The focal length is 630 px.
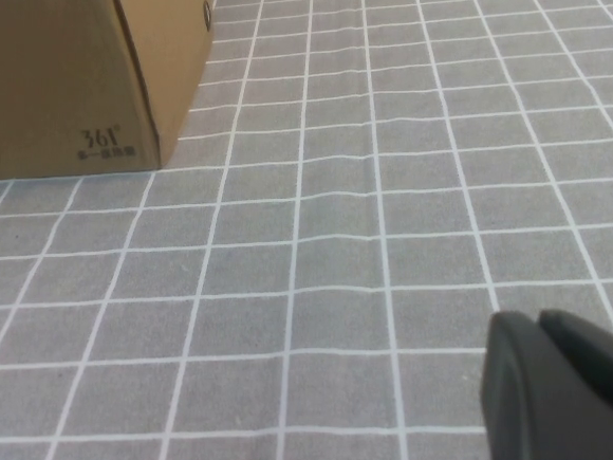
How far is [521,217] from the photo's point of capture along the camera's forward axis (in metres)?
0.347

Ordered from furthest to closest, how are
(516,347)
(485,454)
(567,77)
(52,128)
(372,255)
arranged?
(567,77)
(52,128)
(372,255)
(485,454)
(516,347)

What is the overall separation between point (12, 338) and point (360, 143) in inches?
9.32

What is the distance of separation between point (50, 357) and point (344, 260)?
0.499 feet

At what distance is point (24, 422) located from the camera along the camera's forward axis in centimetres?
27.4

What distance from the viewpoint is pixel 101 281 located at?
33.8 cm

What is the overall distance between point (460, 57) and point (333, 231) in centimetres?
22.0

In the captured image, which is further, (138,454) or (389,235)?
(389,235)

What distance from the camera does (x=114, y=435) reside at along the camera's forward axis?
26.5 centimetres

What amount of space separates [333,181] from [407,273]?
0.090 metres

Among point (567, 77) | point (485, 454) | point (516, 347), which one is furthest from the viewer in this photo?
point (567, 77)

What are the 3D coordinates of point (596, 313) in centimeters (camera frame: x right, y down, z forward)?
(13.0, 3.8, 29.2)

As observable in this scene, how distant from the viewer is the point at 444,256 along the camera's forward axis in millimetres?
329

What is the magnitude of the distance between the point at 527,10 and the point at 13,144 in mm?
420

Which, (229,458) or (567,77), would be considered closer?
(229,458)

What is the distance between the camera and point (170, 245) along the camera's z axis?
356mm

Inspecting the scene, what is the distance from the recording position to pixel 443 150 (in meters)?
0.402

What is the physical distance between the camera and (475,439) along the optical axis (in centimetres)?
24.9

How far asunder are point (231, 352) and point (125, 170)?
7.01 inches

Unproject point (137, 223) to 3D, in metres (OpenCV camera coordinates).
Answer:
(-0.100, -0.004, 0.374)

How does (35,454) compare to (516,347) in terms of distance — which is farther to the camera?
(35,454)

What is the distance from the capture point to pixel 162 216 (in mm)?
377

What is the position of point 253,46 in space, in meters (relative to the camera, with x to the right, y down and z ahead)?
(-0.046, -0.158, 0.548)
